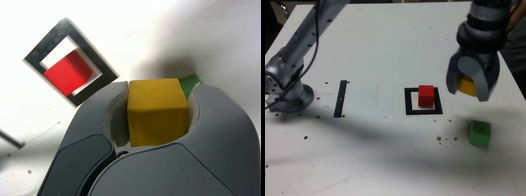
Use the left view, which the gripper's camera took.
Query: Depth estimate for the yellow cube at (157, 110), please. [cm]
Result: Close to 9.9cm.
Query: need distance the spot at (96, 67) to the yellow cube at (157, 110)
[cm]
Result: Looks like 15.9cm.
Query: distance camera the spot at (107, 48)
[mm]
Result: It's 218mm away.
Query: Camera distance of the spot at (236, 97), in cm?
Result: 24.6cm.
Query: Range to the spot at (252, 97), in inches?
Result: Around 9.6in.
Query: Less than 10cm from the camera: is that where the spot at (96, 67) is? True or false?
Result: false
